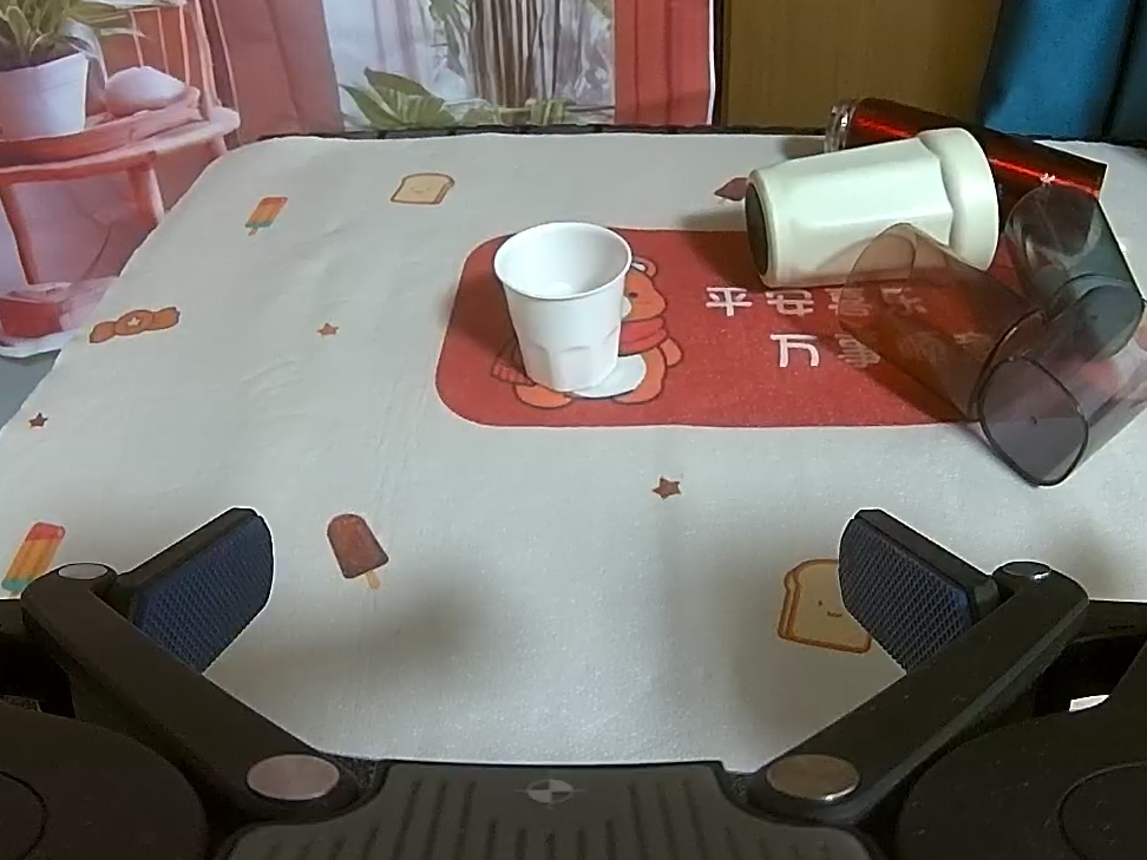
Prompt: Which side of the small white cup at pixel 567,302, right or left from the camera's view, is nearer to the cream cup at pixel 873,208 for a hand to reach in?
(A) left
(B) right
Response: B

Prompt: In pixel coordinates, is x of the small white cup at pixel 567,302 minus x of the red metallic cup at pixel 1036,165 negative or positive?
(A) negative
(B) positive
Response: A

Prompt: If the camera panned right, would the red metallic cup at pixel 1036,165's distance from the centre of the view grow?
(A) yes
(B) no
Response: B

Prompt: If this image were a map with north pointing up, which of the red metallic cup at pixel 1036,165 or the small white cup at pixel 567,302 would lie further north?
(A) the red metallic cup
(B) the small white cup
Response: A

